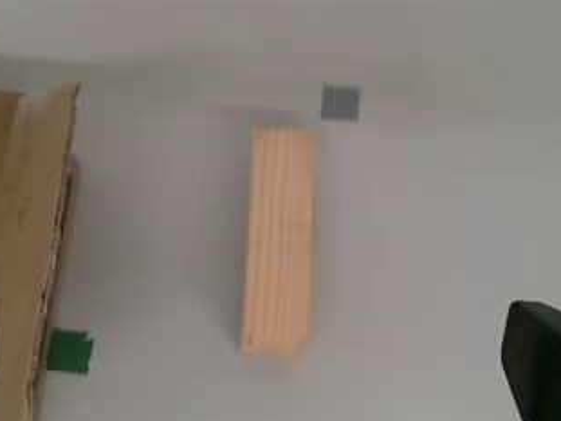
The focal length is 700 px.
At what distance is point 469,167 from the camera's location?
474 millimetres

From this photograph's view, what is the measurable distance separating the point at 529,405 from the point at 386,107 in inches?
15.41

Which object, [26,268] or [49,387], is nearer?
[26,268]

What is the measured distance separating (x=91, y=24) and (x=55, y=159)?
0.228 m

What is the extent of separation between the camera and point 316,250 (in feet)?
1.490

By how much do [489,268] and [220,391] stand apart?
183 mm

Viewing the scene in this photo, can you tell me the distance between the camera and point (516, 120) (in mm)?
485

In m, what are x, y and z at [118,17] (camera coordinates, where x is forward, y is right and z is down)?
(0.493, -0.116, -0.138)

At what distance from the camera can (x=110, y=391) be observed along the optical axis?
1.386 feet

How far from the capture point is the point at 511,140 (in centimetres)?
48.1

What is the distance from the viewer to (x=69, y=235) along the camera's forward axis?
0.447m

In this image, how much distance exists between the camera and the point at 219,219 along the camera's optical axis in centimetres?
45.6

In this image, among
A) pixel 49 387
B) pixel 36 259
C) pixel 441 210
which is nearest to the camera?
pixel 36 259

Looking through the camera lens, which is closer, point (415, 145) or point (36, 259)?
point (36, 259)

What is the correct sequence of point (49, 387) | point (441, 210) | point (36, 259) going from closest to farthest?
point (36, 259) < point (49, 387) < point (441, 210)

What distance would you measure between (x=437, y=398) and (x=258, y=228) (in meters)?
0.152

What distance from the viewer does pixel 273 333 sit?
1.224ft

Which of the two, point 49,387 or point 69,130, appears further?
point 49,387

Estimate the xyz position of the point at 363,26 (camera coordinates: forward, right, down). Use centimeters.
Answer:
(49.9, 5.7, -12.8)

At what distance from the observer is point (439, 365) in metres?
0.438

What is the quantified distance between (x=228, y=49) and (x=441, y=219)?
18.3 cm

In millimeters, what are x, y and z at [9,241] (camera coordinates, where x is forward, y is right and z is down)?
(312, -124, 14)

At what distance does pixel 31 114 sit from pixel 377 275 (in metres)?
0.234
